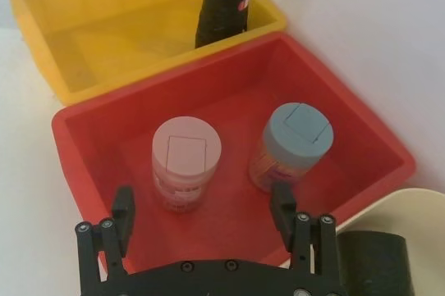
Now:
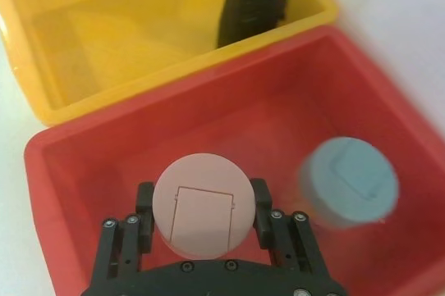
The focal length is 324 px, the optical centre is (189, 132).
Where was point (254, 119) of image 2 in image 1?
[229, 108]
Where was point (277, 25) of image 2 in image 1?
[240, 32]
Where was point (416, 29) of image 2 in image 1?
[340, 29]
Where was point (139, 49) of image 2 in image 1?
[132, 59]
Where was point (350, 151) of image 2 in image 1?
[298, 110]
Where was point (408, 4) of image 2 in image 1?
[332, 11]
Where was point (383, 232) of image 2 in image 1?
[335, 186]
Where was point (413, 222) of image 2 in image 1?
[356, 176]
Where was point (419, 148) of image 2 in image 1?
[351, 112]
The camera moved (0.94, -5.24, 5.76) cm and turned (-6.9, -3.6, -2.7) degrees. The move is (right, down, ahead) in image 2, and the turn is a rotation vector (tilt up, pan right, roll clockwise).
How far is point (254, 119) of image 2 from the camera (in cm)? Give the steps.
Same point in image 1: (229, 108)
Lens distortion: small
Without the rotation = (229, 108) rotated by (6.9, 3.6, 2.7) degrees = (253, 70)
Shift in y = 70 − 119 = -49 px
Pixels from centre = 70 − 132 = -62 px
Depth = (focal length × move down − pixels from centre × move ahead) / shift = (324 × (-5.24) − (-62) × 5.76) / (-49) = (-1697.76 − (-357.12)) / (-49) = -1340.64 / (-49) = 27.4 cm
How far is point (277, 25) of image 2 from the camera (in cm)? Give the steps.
Same point in image 1: (240, 32)
Lens distortion: small
Without the rotation = (240, 32) rotated by (6.9, 3.6, 2.7) degrees = (270, -11)
Shift in y = -11 − 25 = -36 px
Pixels from centre = -11 − 132 = -143 px
Depth = (focal length × move down − pixels from centre × move ahead) / shift = (324 × (-5.24) − (-143) × 5.76) / (-36) = (-1697.76 − (-823.68)) / (-36) = -874.08 / (-36) = 24.3 cm
